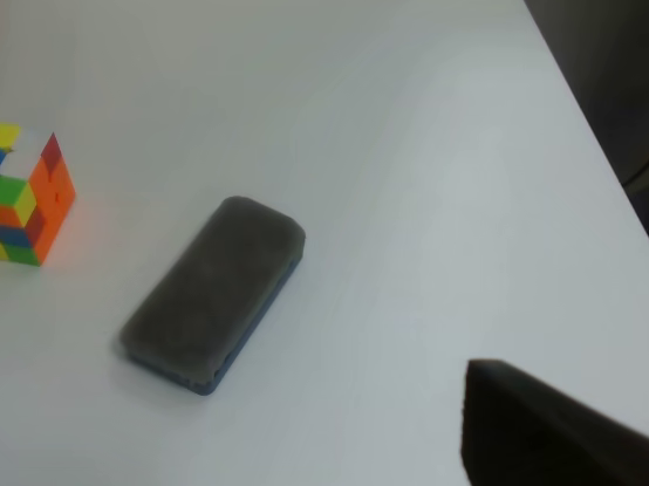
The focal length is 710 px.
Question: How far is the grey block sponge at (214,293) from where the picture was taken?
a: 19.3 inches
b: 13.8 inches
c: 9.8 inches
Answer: b

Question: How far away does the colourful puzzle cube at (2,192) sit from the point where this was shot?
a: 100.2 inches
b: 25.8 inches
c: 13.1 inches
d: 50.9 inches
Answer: c

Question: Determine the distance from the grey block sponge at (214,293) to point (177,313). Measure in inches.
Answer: 0.8 inches

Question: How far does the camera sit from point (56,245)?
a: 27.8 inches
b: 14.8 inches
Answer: b

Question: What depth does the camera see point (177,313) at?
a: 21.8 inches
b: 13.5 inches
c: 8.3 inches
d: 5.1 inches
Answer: b

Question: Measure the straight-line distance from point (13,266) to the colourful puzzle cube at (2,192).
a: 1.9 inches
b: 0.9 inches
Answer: a

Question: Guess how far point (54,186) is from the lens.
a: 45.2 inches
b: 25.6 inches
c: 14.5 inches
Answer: c

